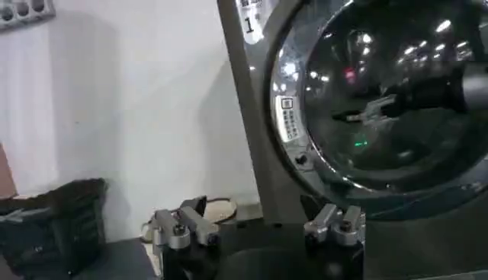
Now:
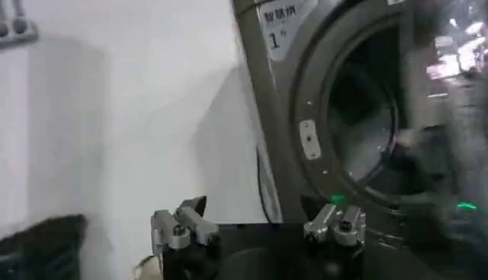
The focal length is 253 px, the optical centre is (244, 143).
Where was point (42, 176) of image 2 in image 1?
[67, 143]
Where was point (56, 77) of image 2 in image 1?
[74, 52]
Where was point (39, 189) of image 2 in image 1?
[65, 154]
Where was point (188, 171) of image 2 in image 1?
[194, 143]
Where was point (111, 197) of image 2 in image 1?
[126, 164]
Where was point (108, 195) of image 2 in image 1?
[124, 162]
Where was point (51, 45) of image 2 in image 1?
[67, 21]
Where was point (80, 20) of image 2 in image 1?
out of view
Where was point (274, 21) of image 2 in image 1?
[249, 5]
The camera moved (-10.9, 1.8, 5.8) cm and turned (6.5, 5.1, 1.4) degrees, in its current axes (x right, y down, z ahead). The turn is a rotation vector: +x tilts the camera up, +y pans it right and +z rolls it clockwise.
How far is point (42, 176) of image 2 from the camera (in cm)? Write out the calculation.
Same point in image 1: (67, 143)
Lens distortion: small
Without the rotation = (67, 143) rotated by (-6.5, -5.1, -1.4) degrees = (30, 178)
Shift in x = 30 - 42 = -12 px
Pixels from centre = 30 - 244 = -214 px
Depth = (focal length * move right - pixels from centre * move ahead) / shift = (253 * (-10.9) - (-214) * 5.8) / (-12) = (-2757.7 - (-1241.2)) / (-12) = -1516.5 / (-12) = 126.4 cm
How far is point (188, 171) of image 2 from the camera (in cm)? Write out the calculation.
Same point in image 1: (194, 143)
Lens distortion: small
Without the rotation = (194, 143) rotated by (-6.5, -5.1, -1.4) degrees = (170, 174)
Shift in x = 170 - 188 = -18 px
Pixels from centre = 170 - 244 = -74 px
Depth = (focal length * move right - pixels from centre * move ahead) / shift = (253 * (-10.9) - (-74) * 5.8) / (-18) = (-2757.7 - (-429.2)) / (-18) = -2328.5 / (-18) = 129.4 cm
